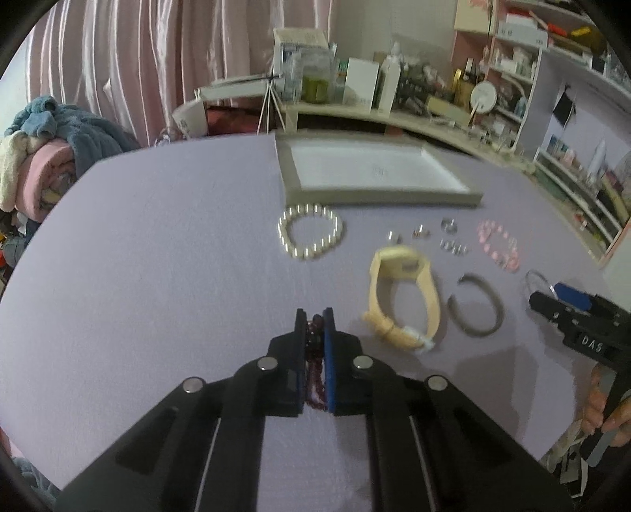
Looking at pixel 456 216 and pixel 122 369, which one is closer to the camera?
pixel 122 369

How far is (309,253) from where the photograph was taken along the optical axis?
21.9 centimetres

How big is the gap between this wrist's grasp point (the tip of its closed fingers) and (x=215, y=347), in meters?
0.080

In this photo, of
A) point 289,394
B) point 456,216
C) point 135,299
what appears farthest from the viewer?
point 456,216

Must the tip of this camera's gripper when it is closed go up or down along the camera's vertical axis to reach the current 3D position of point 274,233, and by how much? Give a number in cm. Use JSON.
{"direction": "up", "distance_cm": 5.8}

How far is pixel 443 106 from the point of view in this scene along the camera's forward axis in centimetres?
80.7

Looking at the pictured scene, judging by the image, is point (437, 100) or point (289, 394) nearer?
point (289, 394)

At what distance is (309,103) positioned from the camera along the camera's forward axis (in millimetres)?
690

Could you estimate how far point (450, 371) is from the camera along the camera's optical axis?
15.2 centimetres

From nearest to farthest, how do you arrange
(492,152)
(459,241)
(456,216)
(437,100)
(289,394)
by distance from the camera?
(289,394)
(459,241)
(456,216)
(492,152)
(437,100)

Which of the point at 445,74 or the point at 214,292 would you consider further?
the point at 445,74

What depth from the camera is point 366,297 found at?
0.194 meters

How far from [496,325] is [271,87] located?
73.8 cm

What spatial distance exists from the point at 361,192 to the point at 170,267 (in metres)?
0.213

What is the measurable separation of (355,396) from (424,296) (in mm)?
160

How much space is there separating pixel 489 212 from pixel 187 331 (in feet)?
1.425

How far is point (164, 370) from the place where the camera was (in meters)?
0.135

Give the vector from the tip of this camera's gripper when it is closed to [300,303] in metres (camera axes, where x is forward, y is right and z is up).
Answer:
(0.056, -0.011, -0.002)

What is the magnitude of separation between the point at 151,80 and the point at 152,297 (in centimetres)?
107.7

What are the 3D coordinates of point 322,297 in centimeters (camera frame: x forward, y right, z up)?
(19.2, 0.6, -3.2)

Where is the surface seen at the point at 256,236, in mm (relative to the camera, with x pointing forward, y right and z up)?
(233, -57, 20)

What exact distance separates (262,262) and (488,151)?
36.83 inches

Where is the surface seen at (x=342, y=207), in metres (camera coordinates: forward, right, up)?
(0.276, 0.032, 0.058)

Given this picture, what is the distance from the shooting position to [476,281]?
0.214 m

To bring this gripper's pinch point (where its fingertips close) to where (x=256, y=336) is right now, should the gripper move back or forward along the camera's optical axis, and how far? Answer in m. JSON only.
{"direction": "forward", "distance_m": 0.034}

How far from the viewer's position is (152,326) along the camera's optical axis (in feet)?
0.512

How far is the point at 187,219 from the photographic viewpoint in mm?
243
